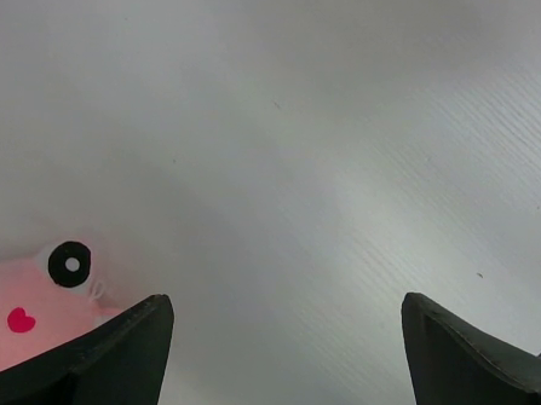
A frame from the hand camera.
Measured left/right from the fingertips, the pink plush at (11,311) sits 0.166 m to the left.
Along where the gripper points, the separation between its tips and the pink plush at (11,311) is 0.070 m.
